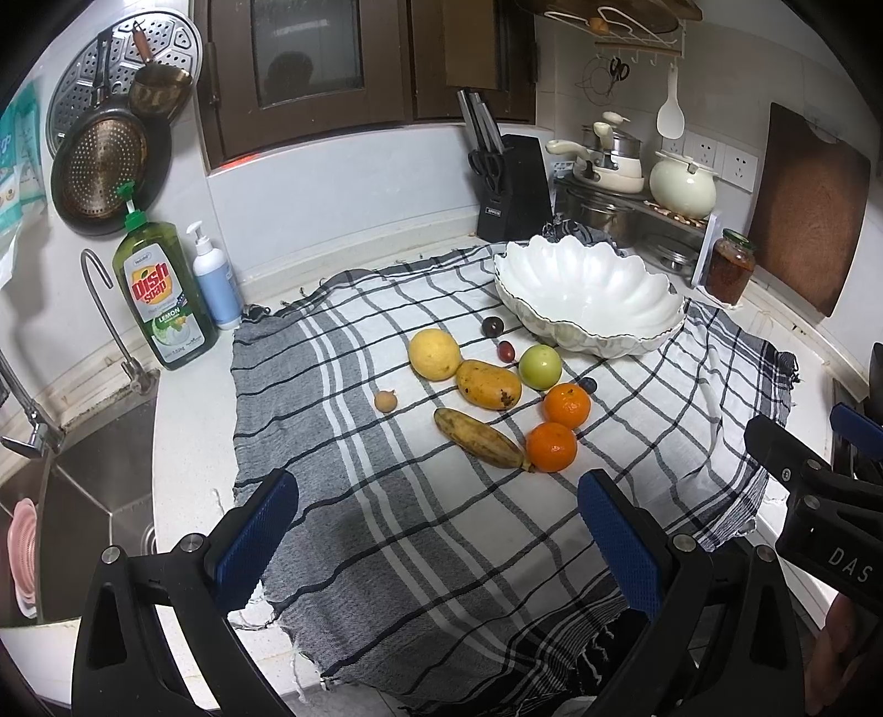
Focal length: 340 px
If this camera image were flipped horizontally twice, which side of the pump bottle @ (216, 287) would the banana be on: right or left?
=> right
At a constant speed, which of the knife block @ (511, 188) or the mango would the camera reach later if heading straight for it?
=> the knife block
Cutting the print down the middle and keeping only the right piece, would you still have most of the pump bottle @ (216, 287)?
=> no
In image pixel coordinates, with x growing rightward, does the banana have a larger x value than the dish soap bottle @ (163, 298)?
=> yes
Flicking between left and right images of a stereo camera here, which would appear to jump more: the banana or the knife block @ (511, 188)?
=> the banana
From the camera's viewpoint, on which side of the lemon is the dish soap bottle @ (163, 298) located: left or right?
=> left
